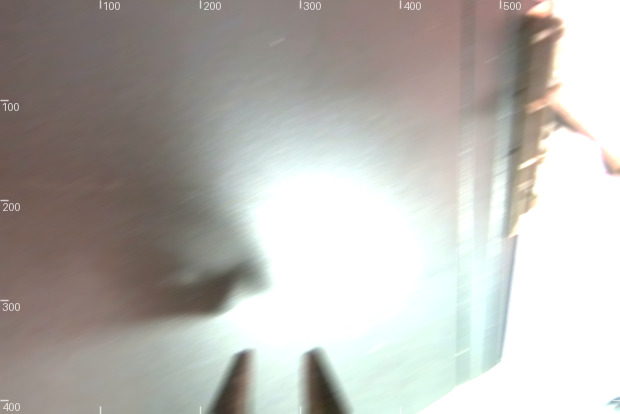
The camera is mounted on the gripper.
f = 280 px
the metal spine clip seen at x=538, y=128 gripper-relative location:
right by 4.8 inches / up by 2.4 inches / forward by 2.7 inches
